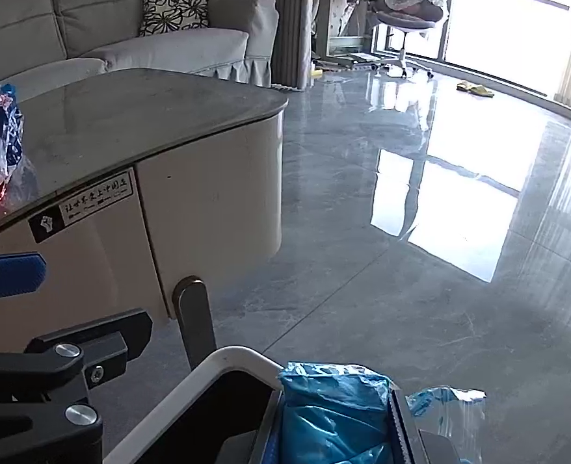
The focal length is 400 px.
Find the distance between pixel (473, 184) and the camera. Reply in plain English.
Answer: It's about 52.8 inches away.
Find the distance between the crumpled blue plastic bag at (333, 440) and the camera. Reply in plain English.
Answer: It's about 3.5 inches away.
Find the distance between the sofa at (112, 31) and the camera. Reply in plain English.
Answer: It's about 73.9 inches away.
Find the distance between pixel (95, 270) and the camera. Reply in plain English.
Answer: It's about 16.0 inches away.
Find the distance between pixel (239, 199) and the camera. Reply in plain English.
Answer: It's about 20.9 inches away.
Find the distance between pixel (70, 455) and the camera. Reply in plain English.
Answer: It's about 2.6 inches away.
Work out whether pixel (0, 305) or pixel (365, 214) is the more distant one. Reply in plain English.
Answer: That would be pixel (365, 214).
